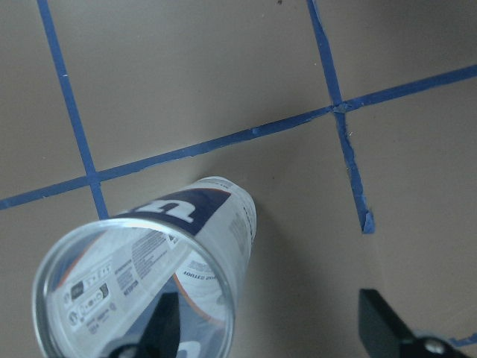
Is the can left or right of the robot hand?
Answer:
left
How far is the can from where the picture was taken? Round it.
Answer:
0.19 m
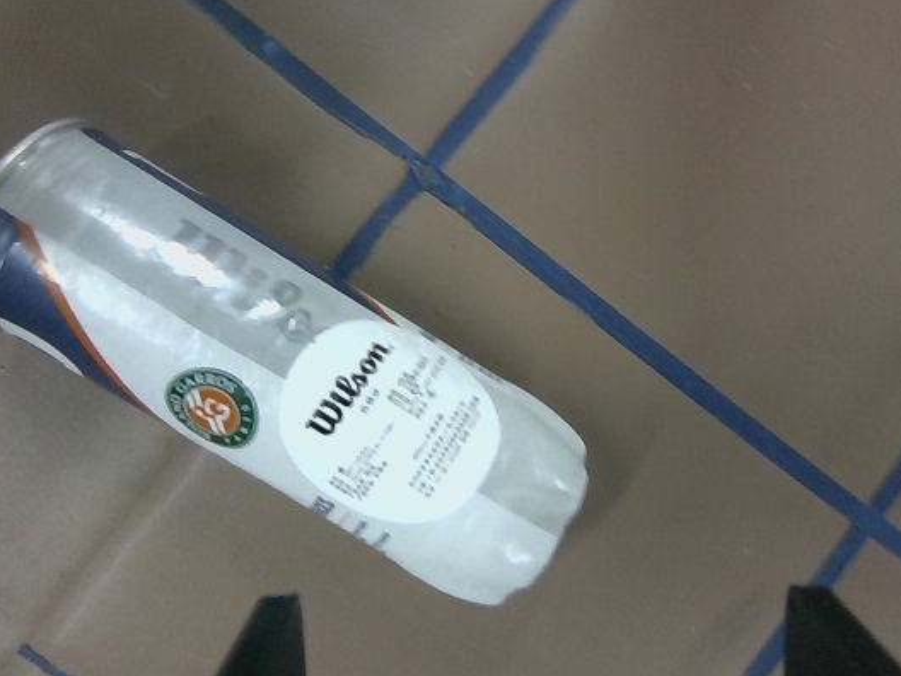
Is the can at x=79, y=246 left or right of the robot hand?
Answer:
left
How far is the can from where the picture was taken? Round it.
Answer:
0.24 m
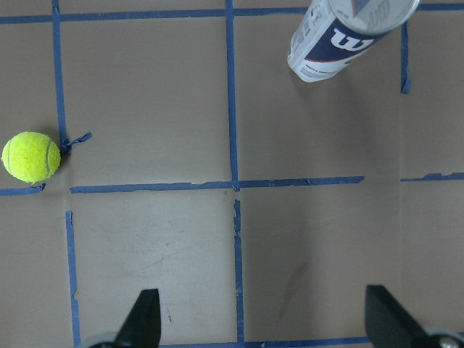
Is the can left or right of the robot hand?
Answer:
right
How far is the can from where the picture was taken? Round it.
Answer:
0.29 m
